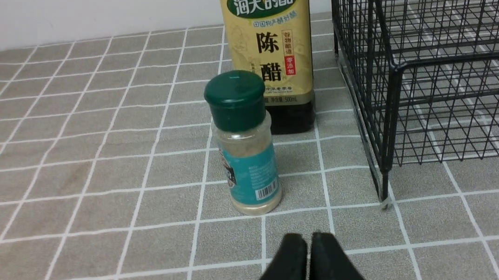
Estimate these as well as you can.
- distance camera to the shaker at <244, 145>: 26 centimetres
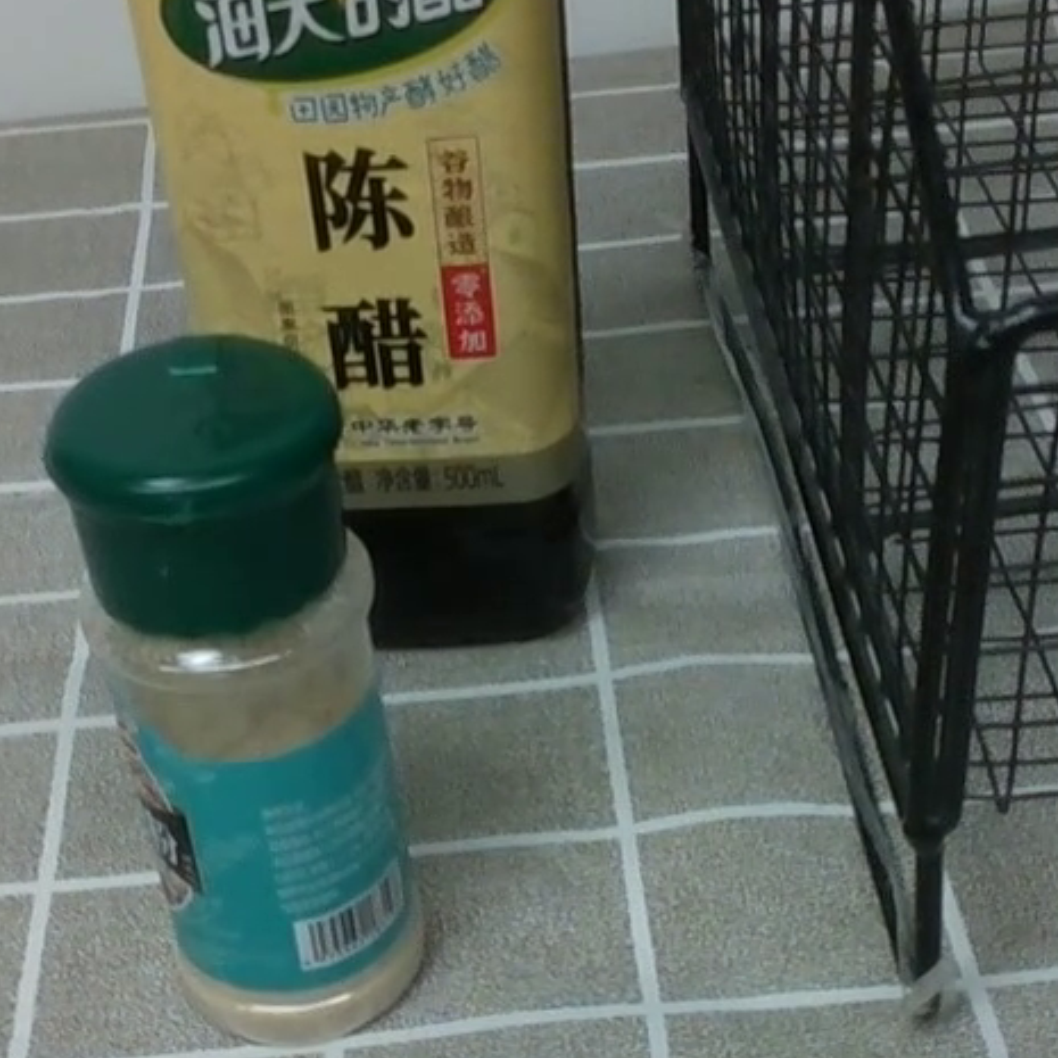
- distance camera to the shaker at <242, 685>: 25 centimetres
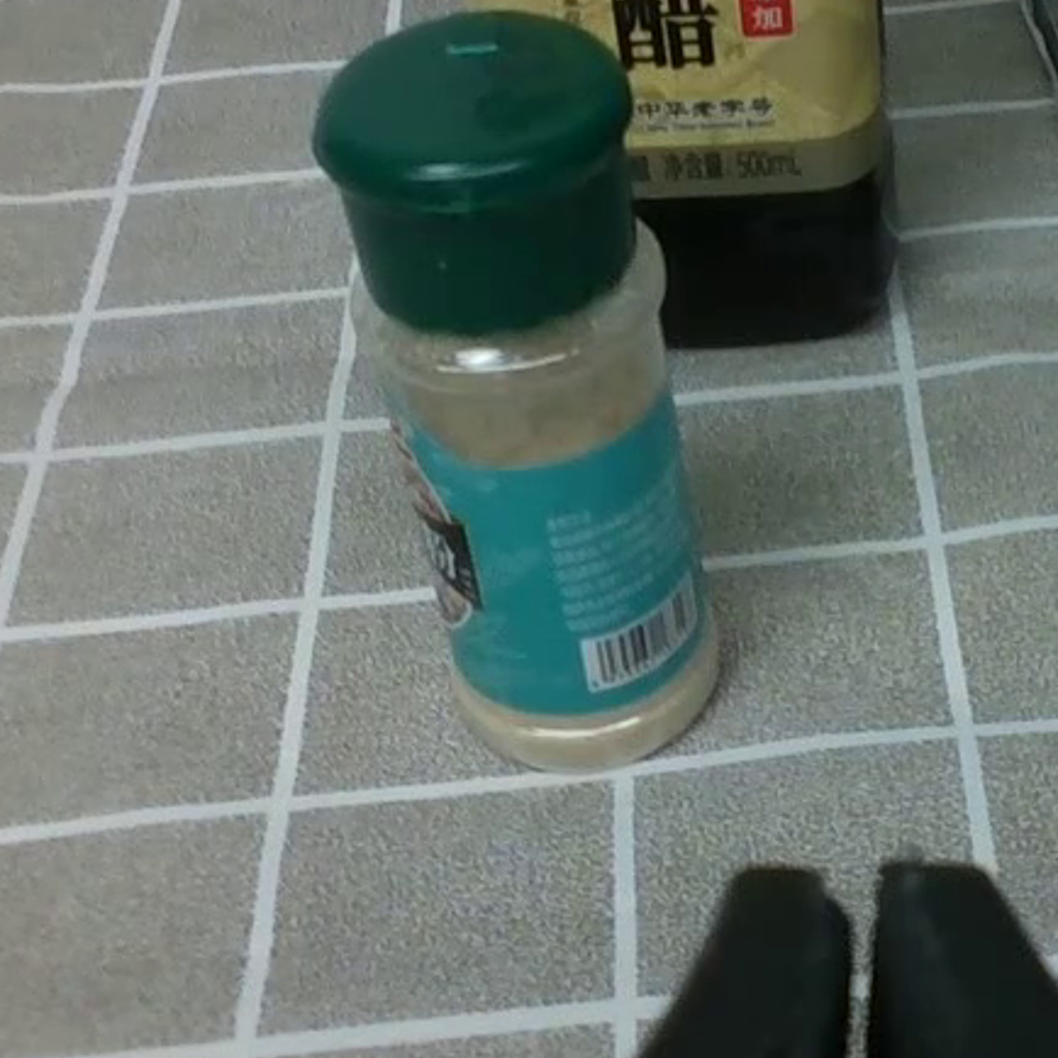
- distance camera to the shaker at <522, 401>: 26 centimetres
